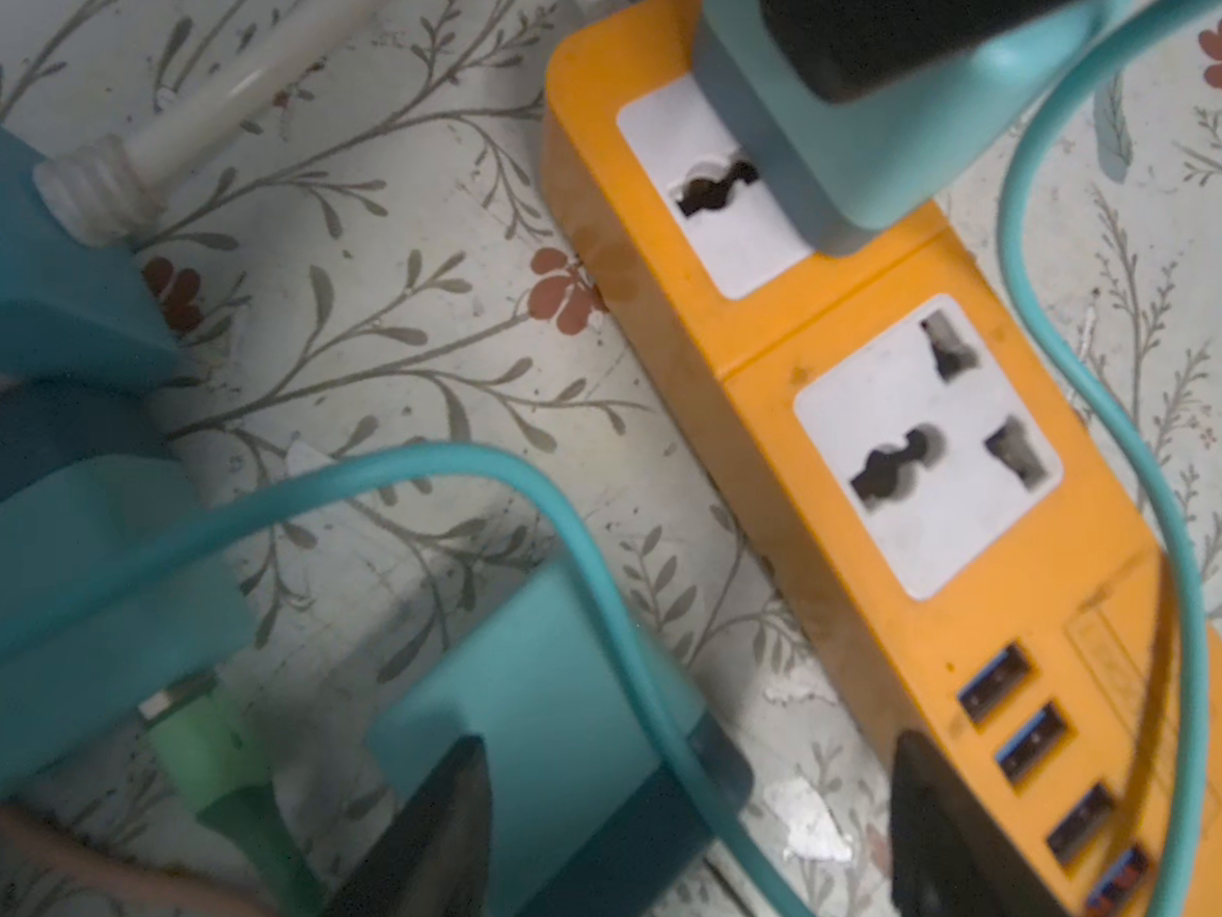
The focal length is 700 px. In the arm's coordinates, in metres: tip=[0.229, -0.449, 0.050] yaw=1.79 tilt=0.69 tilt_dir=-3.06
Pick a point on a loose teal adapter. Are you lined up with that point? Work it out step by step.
Loose teal adapter: pixel (523, 698)
Going straight down, the gripper lands at: (684, 758)
Error right in the picture ≈ -0.023 m
Error up in the picture ≈ 0.007 m
Picture right, in the arm's axes = (cos(yaw), sin(yaw)) = (cos(1.79), sin(1.79)) = (-0.217, 0.976)
Picture up, in the arm's axes = (-sin(yaw), cos(yaw)) = (-0.976, -0.217)
Move = error right * picture right + error up * picture up = -0.023 * (-0.217, 0.976) + 0.007 * (-0.976, -0.217) = (-0.002, -0.024) m
Target = tip + move = (0.229, -0.449) + (-0.002, -0.024) = (0.227, -0.473) m
Distance to move = sqrt((-0.002)^2 + (-0.024)^2) = 0.024 m
Lined up (within 0.02 m)? 0.024 >= 0.02, so no
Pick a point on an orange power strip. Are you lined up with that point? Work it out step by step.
Orange power strip: pixel (778, 386)
Going straight down, the gripper lands at: (684, 758)
Error right in the picture ≈ 0.014 m
Error up in the picture ≈ 0.049 m
Picture right, in the arm's axes = (cos(yaw), sin(yaw)) = (cos(1.79), sin(1.79)) = (-0.217, 0.976)
Picture up, in the arm's axes = (-sin(yaw), cos(yaw)) = (-0.976, -0.217)
Move = error right * picture right + error up * picture up = 0.014 * (-0.217, 0.976) + 0.049 * (-0.976, -0.217) = (-0.051, 0.003) m
Target = tip + move = (0.229, -0.449) + (-0.051, 0.003) = (0.178, -0.446) m
Distance to move = sqrt((-0.051)^2 + 0.003^2) = 0.051 m
Lined up (within 0.02 m)? 0.051 >= 0.02, so no
